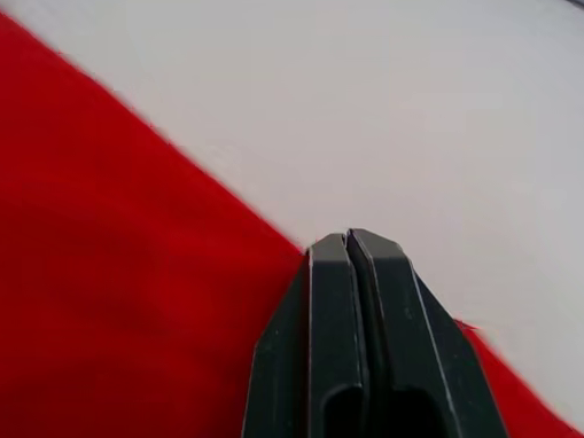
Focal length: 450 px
The point at (246, 205) and the point at (281, 368): which one is nearer to the camera?
Answer:
The point at (281, 368)
Which one is closer to the lens, the point at (573, 12) or the point at (231, 213), in this image?
Answer:
The point at (231, 213)
Work out how far the point at (288, 323) is from the camera's viewpoint. A rough figure will do.
Answer:
66 mm
How far is the point at (244, 259) located from the point at (573, 12)? A rough figure will do.
Answer:
378 mm
What's the range from the camera to the point at (244, 259)? A rough figure will do.
Answer:
103 mm
i need the depth for the point at (162, 127)
A rough figure will do.
Answer:
125 mm
The point at (246, 205) is how far from the point at (231, 213)? A rough figure will do.
Answer:
7 mm
Estimate the true distance between the point at (288, 323) and the point at (281, 368). A rough figure will do.
Answer:
8 mm
